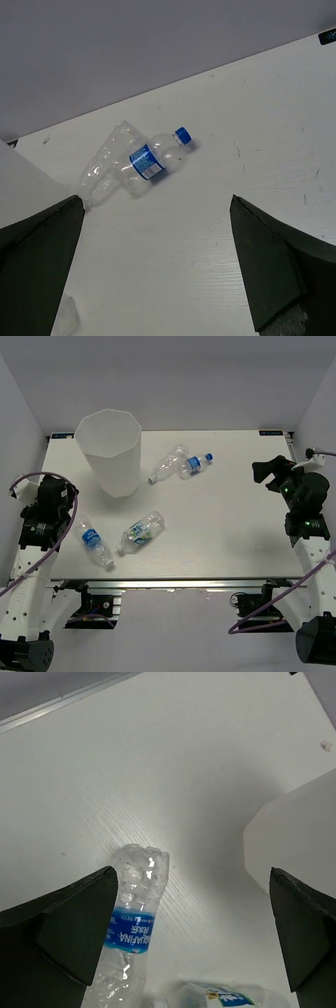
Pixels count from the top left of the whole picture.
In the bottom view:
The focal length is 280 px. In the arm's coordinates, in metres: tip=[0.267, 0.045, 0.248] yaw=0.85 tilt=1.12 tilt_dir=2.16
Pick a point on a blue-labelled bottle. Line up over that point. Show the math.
Blue-labelled bottle: at (130, 925)
Spot straight below the gripper: (111, 882)
Gap right in the image ≈ 0.012 m
Gap up in the image ≈ -0.048 m
Image right, in the arm's axes = (cos(yaw), sin(yaw)) = (cos(0.85), sin(0.85)) = (0.660, 0.751)
Image up, in the arm's axes = (-sin(yaw), cos(yaw)) = (-0.751, 0.660)
Move = gap right × image right + gap up × image up = 0.012 × (0.660, 0.751) + (-0.048) × (-0.751, 0.660) = (0.044, -0.023) m
New position = tip + move = (0.267, 0.045) + (0.044, -0.023) = (0.311, 0.022) m
Distance to move = √(0.044² + (-0.023)²) = 0.050 m
Already lined up (within 0.02 m)? 0.050 ≥ 0.02, so no
